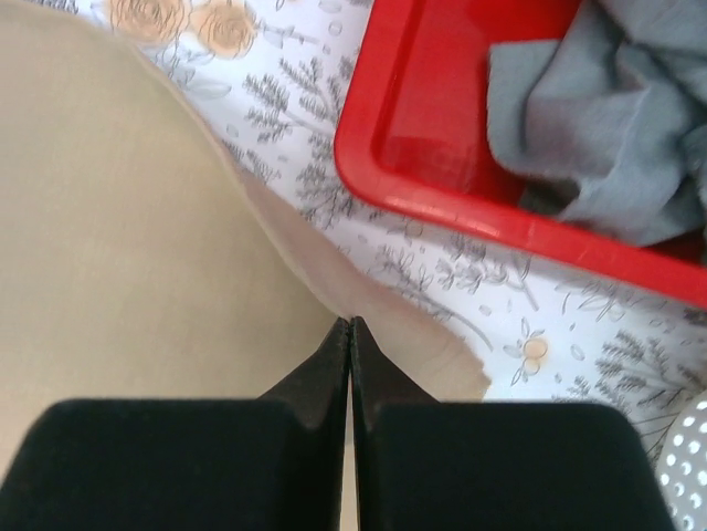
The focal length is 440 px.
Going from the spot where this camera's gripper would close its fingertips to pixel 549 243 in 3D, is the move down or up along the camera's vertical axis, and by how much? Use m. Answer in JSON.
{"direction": "up", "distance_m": 0.029}

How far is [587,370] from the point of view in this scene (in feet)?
0.78

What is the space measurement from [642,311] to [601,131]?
0.12 m

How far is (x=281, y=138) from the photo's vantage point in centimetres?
22.4

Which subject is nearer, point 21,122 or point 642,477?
point 642,477

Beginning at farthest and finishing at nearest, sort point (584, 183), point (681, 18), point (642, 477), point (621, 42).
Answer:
point (621, 42) > point (681, 18) > point (584, 183) > point (642, 477)

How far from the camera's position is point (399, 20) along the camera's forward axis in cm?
14.7

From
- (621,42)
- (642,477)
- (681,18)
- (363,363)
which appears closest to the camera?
(642,477)

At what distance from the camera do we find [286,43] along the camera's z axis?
22.1cm

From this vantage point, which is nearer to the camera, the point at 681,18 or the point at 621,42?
the point at 681,18

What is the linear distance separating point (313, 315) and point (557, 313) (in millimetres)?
132

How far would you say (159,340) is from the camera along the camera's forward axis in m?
0.22

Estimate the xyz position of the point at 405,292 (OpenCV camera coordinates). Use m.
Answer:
(0.028, 0.012, 0.232)

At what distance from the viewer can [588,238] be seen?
0.15m

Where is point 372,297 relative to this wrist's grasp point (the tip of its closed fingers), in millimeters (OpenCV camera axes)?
(11, -6, 63)

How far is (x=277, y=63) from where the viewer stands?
221 mm

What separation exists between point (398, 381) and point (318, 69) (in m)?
0.18

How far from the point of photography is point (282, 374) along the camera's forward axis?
8.92 inches

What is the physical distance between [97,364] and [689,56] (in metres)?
0.31

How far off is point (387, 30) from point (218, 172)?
4.42 inches

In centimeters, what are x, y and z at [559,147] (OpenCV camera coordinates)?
(8.5, -5.1, 17.8)

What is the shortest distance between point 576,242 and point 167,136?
193 mm

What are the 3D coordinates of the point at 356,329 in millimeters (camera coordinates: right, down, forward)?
(1, 17, 130)

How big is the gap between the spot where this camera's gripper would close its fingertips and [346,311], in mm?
47

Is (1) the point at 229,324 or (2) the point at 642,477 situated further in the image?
(1) the point at 229,324

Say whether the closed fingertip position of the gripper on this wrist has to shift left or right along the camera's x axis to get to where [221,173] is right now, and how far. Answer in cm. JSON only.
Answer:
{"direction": "left", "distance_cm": 6.6}

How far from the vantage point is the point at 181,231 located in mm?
220
